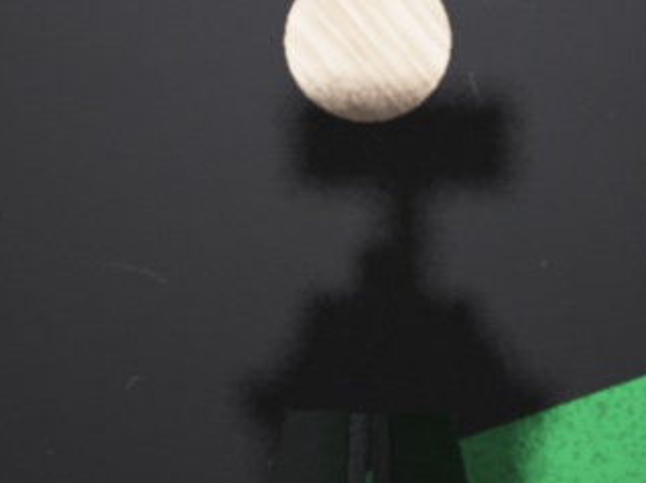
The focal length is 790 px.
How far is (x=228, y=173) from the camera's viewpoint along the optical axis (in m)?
0.333

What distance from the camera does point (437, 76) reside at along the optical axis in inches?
11.17

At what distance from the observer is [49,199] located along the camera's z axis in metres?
0.345

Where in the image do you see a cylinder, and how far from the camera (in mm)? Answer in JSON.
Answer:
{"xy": [368, 37], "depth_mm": 279}

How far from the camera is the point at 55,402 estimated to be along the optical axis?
0.396 metres

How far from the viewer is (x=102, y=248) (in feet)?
1.162
